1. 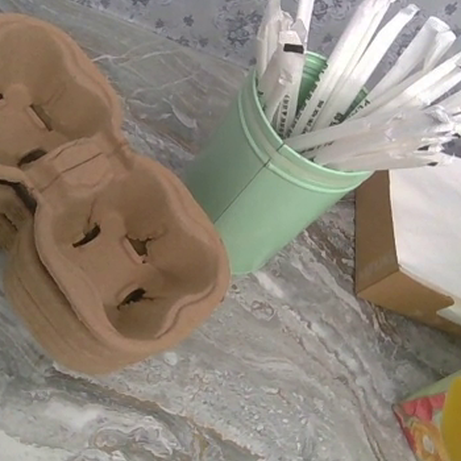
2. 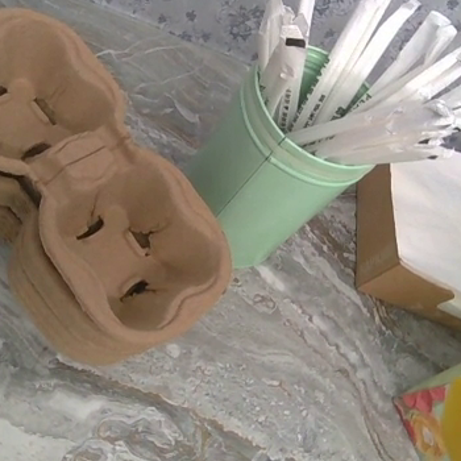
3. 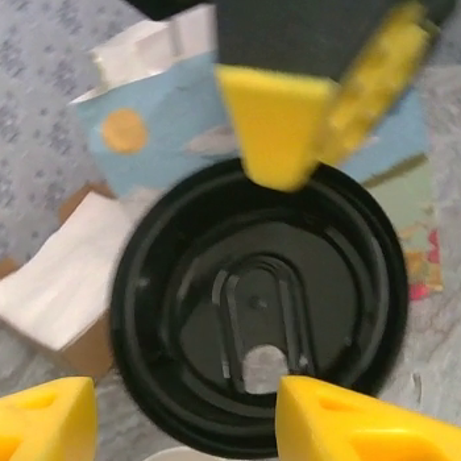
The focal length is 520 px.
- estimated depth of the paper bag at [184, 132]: 320 mm
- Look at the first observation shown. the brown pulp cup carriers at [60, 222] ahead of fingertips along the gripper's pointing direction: 181 mm
